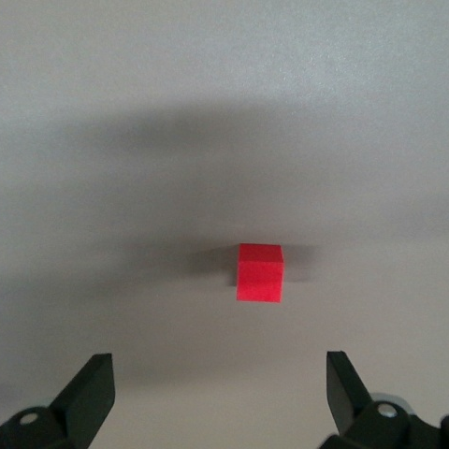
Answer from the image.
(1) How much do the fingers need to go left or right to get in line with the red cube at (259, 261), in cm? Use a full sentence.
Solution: Relative to the jaws, the side-to-side position of the red cube at (259, 261) is 2.4 cm to the right.
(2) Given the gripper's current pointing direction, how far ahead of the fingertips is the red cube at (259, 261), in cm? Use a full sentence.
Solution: The approach depth from the fingertips to the red cube at (259, 261) is about 11.7 cm.
